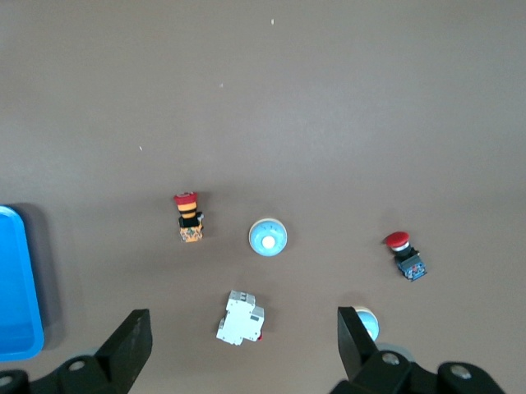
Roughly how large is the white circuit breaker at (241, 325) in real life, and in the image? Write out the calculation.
Actual span ≈ 8.4 cm
Opposite edges: (235, 344), (252, 295)
Span in the image = √((252 − 235)² + (344 − 295)²) = 52 px
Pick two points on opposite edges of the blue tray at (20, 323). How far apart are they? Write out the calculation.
Actual span ≈ 23.7 cm
Opposite edges: (21, 220), (21, 359)
Span in the image = 359 − 220 = 139 px
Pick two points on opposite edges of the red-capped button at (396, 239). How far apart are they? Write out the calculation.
Actual span ≈ 3.7 cm
Opposite edges: (385, 239), (408, 239)
Span in the image = 408 − 385 = 23 px
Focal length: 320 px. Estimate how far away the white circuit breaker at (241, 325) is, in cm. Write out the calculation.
Depth = focal length × actual span / span in the image = 320 × 8.4 / 52 = 51.7 cm
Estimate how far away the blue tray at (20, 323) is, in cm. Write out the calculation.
Depth = focal length × actual span / span in the image = 320 × 23.7 / 139 = 54.6 cm
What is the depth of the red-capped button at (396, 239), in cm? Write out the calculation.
Depth = focal length × actual span / span in the image = 320 × 3.7 / 23 = 51.5 cm
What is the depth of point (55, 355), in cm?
56.6
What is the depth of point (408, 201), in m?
0.54
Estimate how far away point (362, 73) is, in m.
0.51
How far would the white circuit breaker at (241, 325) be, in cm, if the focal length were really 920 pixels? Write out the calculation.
Depth = focal length × actual span / span in the image = 920 × 8.4 / 52 = 148.6 cm
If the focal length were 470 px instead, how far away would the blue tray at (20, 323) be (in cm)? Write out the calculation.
Depth = focal length × actual span / span in the image = 470 × 23.7 / 139 = 80.1 cm
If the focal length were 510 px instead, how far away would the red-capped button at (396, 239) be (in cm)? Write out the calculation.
Depth = focal length × actual span / span in the image = 510 × 3.7 / 23 = 82.0 cm
